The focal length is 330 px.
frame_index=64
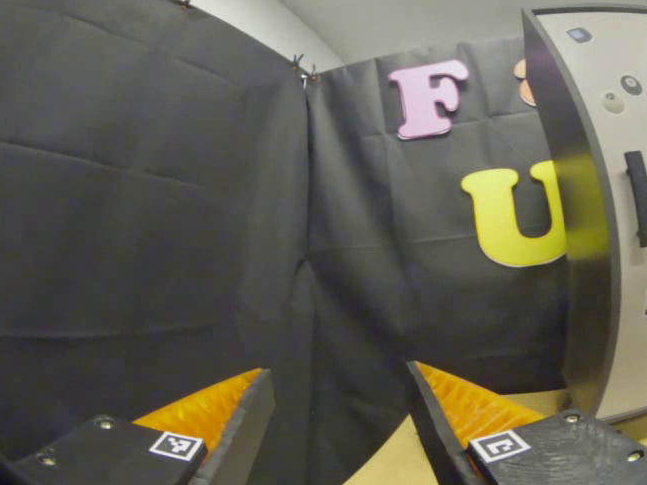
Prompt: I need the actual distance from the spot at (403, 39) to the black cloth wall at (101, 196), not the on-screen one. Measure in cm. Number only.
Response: 323.2

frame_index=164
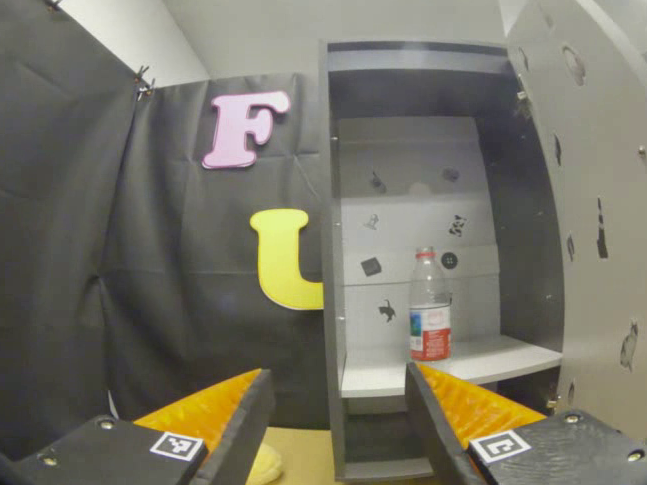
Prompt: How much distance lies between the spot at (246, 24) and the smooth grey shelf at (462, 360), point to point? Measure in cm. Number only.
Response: 56.2

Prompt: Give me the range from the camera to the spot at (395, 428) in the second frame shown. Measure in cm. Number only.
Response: 13.4

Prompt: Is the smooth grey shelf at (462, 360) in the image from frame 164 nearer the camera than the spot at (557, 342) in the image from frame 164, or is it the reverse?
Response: spot at (557, 342) in the image from frame 164

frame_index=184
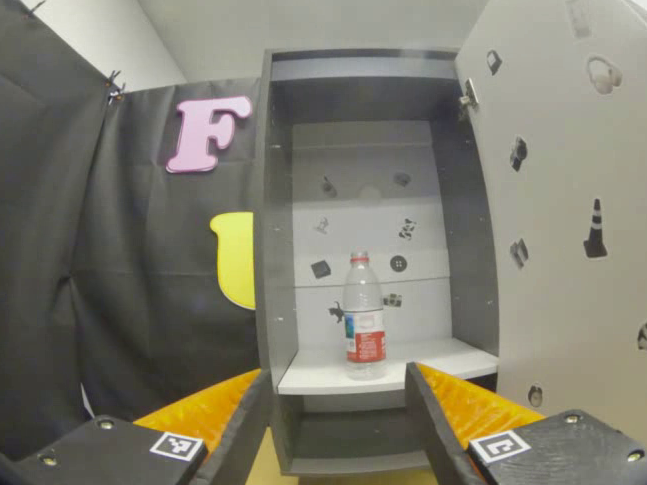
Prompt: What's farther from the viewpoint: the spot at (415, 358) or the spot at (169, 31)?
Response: spot at (169, 31)

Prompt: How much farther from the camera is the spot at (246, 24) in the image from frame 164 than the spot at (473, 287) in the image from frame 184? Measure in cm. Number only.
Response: 26.6

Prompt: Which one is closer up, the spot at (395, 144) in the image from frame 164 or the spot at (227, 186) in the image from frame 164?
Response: spot at (395, 144) in the image from frame 164

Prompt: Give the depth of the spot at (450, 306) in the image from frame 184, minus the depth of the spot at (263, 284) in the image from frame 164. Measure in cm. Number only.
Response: -2.9

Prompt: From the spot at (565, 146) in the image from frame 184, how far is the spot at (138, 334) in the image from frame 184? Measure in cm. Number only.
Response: 23.8

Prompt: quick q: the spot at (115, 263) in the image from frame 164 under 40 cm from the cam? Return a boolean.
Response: True

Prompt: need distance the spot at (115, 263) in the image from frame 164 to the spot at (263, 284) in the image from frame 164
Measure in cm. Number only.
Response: 10.3

